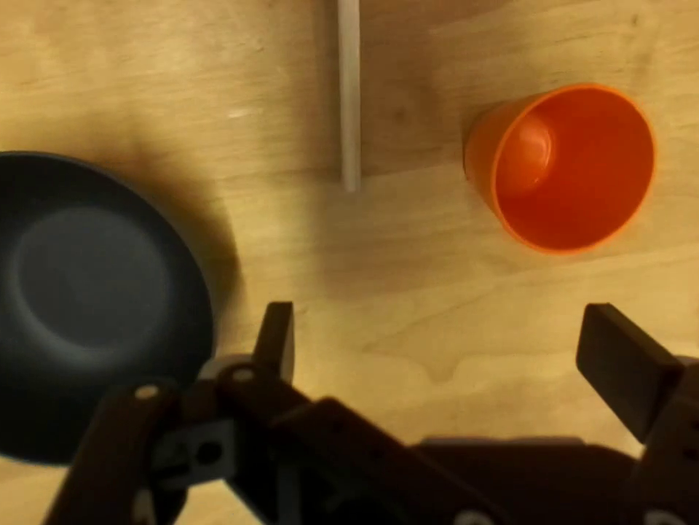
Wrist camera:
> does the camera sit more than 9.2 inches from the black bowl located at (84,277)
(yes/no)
Yes
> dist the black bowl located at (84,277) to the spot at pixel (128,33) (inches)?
5.7 inches
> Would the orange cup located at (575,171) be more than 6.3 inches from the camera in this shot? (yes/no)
Yes
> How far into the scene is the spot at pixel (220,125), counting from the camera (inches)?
12.1 inches
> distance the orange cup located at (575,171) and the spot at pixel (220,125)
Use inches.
8.0 inches
